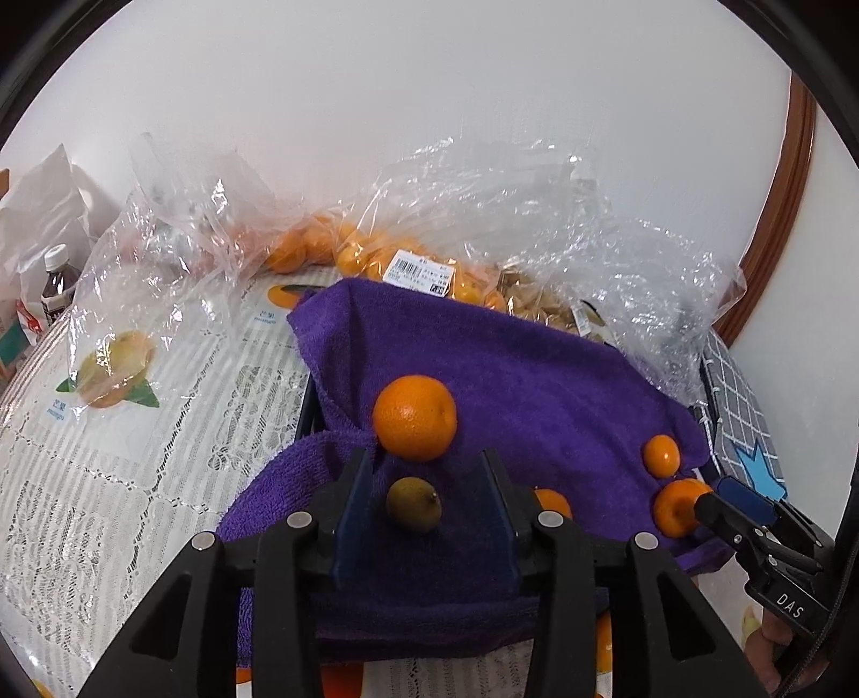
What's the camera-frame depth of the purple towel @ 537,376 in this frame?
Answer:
Maybe 26.2 centimeters.
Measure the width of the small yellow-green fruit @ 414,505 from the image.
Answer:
Maybe 2.5 centimeters.
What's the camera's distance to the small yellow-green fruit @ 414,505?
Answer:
Its depth is about 12.8 centimeters.
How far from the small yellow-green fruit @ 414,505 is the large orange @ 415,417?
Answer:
Roughly 3.9 centimeters in a straight line.
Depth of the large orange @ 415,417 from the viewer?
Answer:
Maybe 14.8 centimeters.
